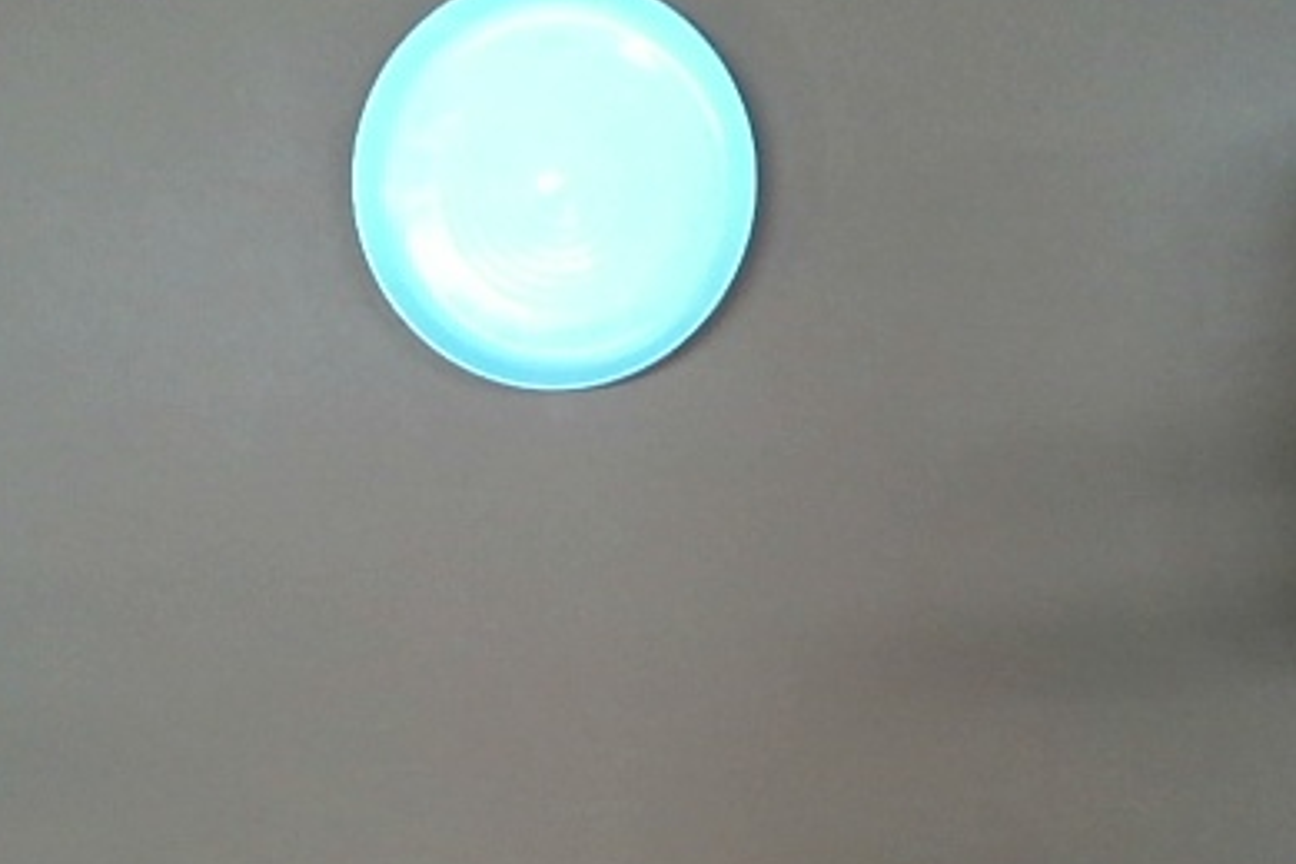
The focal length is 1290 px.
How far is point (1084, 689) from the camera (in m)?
0.621
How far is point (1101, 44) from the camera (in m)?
0.573
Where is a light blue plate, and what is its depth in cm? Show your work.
Location: (553, 171)
Edges: (353, 179), (756, 179)
Span in pixels = 756 - 353 = 403 px
Actual span ~ 18.5 cm
Depth = focal length * actual span / span in pixels = 1290 * 18.5 / 403 = 59.2 cm
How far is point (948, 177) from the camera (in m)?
0.587
